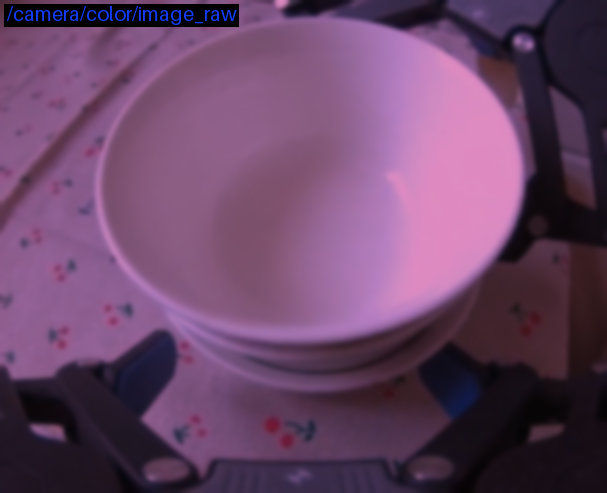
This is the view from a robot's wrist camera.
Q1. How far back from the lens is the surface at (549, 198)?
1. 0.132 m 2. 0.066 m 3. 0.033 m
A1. 1

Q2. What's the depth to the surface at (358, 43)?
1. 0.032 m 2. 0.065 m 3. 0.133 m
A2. 3

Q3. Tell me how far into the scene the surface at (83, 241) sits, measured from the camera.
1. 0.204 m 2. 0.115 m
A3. 1

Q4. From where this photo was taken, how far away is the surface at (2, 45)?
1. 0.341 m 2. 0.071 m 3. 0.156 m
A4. 1

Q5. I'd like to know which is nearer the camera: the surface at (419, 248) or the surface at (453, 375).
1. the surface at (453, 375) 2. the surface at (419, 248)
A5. 1

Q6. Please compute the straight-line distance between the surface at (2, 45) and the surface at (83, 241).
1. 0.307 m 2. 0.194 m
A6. 1

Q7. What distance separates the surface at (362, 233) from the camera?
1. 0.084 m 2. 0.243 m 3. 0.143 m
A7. 3

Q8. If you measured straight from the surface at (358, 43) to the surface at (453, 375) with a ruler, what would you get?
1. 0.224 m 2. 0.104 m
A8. 2

